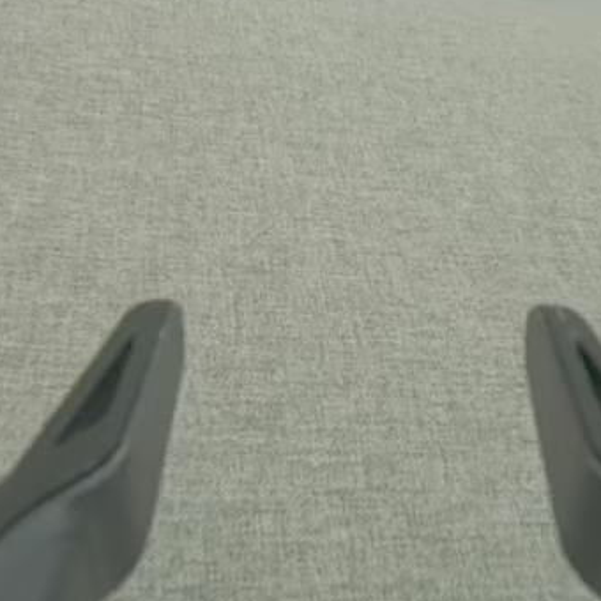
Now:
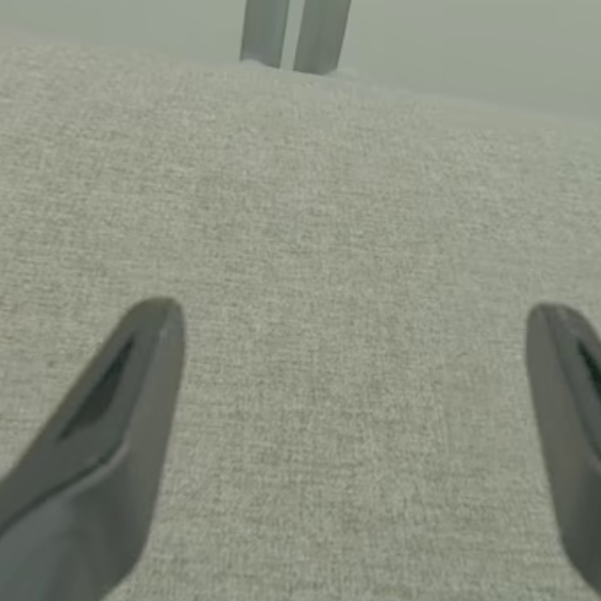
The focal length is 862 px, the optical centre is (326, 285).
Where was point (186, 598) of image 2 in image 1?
out of view
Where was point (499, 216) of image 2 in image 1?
[323, 82]
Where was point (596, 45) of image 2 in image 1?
out of view
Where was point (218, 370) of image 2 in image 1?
out of view
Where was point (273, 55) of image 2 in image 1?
out of view
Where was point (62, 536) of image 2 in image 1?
on the gripper
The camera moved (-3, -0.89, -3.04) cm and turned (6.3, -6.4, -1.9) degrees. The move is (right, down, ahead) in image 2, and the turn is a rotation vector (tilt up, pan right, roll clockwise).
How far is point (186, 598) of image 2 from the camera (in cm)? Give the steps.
Match in image 1: out of view, so can't triangulate
Depth ≈ 17.4 cm
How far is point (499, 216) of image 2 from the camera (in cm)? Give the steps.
Match in image 1: (323, 82)
Lens distortion: small
Without the rotation = (323, 82) rotated by (-6.3, 6.4, 1.9) degrees = (424, 181)
Parallax in x = 424 - 499 = -75 px
Pixels from centre = 424 - 326 = 98 px
Depth = (focal length × move right - pixels from centre × move ahead) / parallax = (862 × (-3) - 98 × (-3.04)) / (-75) = (-2586 - (-297.92)) / (-75) = -2288.08 / (-75) = 30.5 cm
